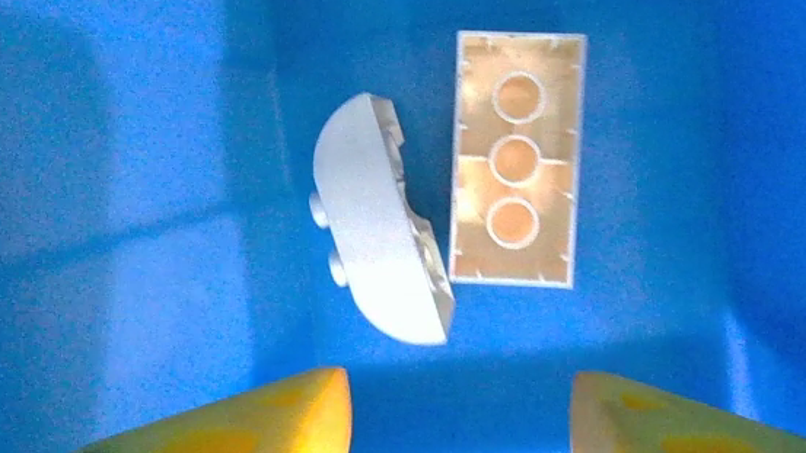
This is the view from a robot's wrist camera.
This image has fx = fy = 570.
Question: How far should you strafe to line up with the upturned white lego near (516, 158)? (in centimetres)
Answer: Right 1.4 centimetres

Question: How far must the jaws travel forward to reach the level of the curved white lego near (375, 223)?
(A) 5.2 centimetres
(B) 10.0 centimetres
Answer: A

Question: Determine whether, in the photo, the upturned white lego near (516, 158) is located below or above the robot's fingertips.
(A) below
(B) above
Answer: B

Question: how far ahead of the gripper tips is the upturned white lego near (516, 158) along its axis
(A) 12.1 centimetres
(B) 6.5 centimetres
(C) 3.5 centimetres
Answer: B

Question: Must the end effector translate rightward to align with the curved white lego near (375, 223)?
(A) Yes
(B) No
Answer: B

